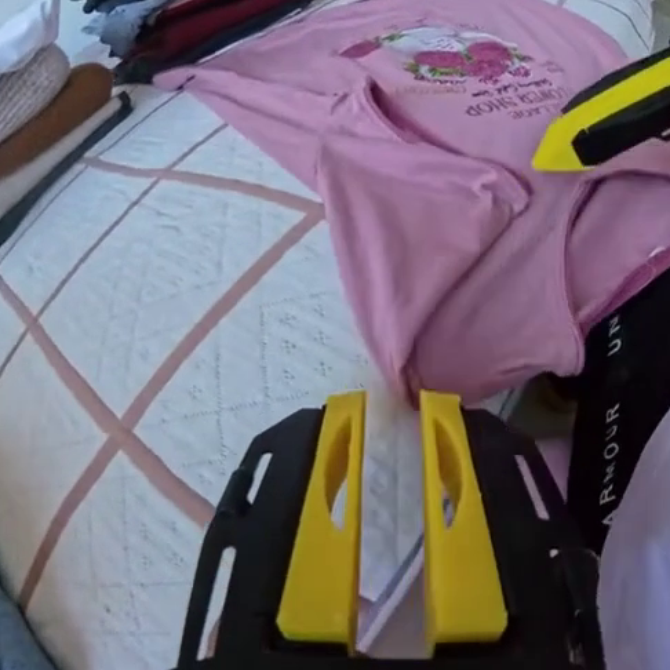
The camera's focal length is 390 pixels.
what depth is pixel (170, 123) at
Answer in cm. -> About 44 cm.
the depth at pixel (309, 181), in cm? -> Pixel (309, 181) sits about 29 cm away.
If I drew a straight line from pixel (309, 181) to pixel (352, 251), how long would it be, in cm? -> Around 9 cm.
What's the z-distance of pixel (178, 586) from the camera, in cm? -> 16 cm, roughly.
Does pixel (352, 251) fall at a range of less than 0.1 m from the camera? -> no
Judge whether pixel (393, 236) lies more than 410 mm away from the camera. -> no
